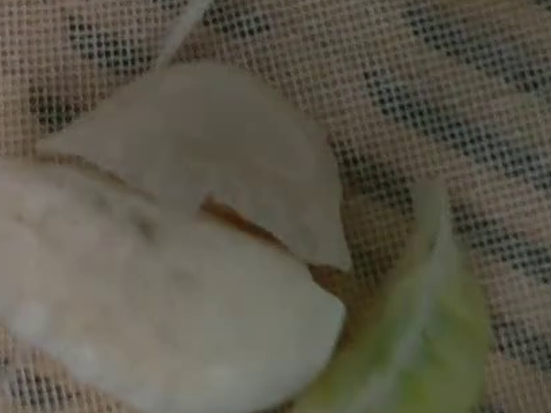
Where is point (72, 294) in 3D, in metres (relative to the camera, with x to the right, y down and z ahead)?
(-0.030, 0.013, 0.184)

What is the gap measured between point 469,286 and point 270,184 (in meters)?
0.04

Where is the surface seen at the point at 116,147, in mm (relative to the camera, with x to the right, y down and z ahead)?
(-25, -9, 201)

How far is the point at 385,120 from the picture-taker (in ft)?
0.67

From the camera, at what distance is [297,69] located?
204 millimetres

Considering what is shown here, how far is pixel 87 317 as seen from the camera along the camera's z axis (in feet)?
0.60

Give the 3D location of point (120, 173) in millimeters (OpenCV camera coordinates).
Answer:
(-24, -5, 196)

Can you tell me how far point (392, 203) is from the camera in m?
0.20

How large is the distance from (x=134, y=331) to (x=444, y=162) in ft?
0.19

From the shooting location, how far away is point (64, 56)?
0.690 ft

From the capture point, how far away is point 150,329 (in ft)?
0.61

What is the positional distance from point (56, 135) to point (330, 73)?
0.150ft

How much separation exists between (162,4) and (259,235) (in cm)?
4.7

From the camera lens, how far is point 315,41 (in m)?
0.20

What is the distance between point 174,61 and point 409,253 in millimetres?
51

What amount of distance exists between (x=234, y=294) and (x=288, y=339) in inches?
0.48

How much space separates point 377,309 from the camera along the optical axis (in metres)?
0.20

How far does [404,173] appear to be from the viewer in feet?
0.67
